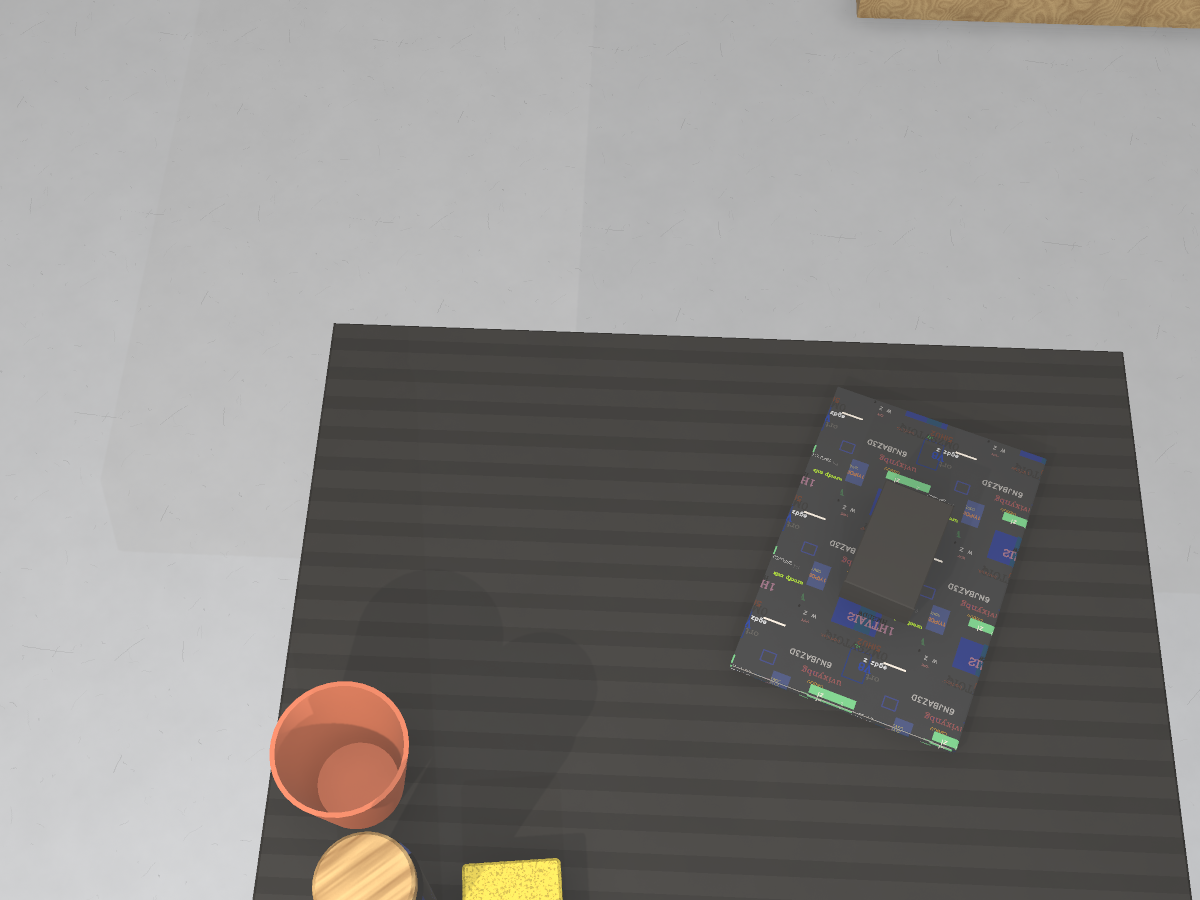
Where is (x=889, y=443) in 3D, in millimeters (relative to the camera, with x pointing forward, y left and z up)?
(1102, -207, 5)

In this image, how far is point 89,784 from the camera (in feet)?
5.549

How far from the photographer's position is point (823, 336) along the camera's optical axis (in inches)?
76.62

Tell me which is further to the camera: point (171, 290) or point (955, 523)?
point (171, 290)

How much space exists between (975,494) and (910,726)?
179 mm

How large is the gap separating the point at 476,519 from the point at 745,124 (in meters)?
1.160

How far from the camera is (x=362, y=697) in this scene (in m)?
0.953

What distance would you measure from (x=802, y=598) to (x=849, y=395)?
0.164 m

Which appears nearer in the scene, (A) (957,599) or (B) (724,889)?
(B) (724,889)

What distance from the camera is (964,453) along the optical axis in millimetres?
1099

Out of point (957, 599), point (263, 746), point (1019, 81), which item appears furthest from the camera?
point (1019, 81)

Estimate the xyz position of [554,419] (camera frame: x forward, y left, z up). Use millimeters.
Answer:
(1122, 33, 22)

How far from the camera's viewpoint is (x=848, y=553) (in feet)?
3.491

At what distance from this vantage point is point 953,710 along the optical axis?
101.4cm

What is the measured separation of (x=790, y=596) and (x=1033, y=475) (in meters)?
0.200

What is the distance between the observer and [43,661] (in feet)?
5.757

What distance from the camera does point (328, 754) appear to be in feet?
3.291
